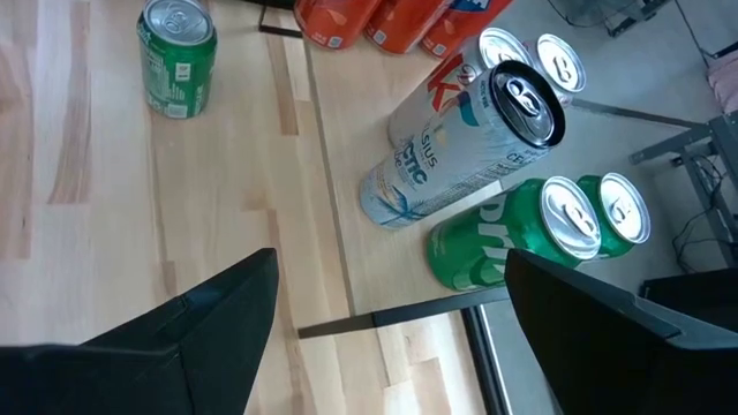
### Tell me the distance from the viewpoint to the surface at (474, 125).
About 19.6 cm from the camera.

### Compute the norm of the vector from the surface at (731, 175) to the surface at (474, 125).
Roughly 271.2 cm in a straight line.

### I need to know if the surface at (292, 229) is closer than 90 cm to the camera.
Yes

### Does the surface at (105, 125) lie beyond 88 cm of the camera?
No

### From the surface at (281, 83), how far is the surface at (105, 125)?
Roughly 20.7 cm.

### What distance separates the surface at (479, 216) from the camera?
Maybe 27.3 cm.

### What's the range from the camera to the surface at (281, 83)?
Around 49.2 cm.

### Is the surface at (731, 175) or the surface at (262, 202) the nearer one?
The surface at (262, 202), I think.

